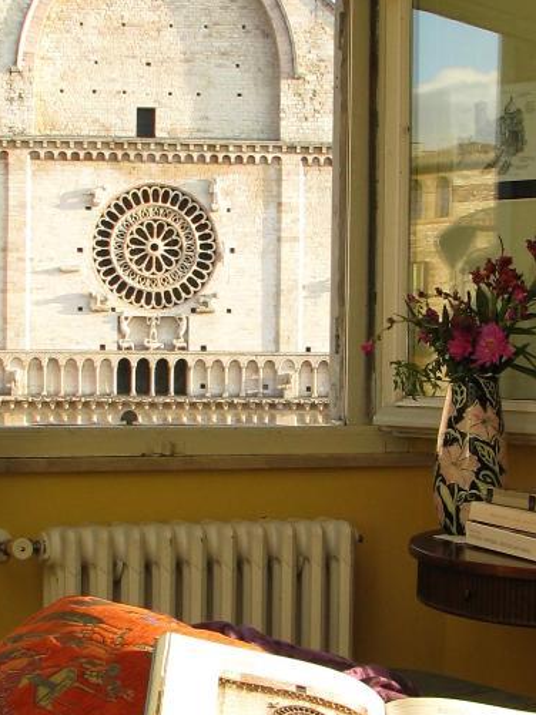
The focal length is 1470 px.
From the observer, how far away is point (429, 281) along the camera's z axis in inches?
138

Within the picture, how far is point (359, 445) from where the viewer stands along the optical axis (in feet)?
11.5

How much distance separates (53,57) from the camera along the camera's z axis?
75.0ft

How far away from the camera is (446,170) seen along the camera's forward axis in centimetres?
348

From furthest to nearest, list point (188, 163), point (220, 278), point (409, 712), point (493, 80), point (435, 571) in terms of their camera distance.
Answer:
point (220, 278) > point (188, 163) > point (493, 80) > point (435, 571) > point (409, 712)

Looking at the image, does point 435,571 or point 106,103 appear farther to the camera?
point 106,103

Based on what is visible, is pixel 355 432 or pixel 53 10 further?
pixel 53 10

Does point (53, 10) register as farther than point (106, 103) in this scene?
No

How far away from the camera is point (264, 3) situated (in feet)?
78.9

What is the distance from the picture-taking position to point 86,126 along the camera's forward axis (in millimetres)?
21887

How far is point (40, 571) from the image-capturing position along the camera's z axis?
126 inches

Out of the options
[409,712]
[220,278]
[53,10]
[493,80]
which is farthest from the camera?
[220,278]

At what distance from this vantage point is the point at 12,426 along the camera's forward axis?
3.24 metres

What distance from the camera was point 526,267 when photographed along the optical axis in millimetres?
3364

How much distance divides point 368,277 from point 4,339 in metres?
12.7

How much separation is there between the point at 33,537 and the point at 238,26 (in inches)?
894

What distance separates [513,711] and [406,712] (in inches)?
4.9

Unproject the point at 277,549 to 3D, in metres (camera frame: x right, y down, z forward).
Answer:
(0.02, 0.43, 3.27)

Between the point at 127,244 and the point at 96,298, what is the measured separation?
6.02ft

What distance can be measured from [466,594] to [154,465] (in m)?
0.84

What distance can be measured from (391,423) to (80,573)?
839 mm

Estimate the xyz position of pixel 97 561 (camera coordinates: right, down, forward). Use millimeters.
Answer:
(-360, 433, 3105)

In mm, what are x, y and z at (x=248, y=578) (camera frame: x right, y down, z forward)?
(-43, 490, 3240)
